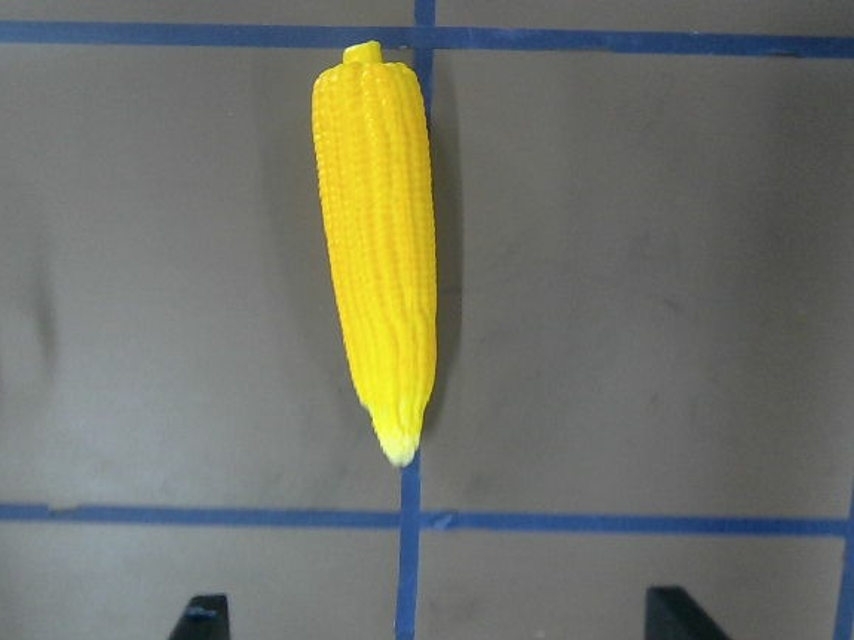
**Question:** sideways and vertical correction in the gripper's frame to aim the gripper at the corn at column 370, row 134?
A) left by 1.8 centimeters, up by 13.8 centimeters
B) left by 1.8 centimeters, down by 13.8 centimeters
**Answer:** A

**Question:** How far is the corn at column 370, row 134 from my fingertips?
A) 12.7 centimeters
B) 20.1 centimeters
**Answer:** B

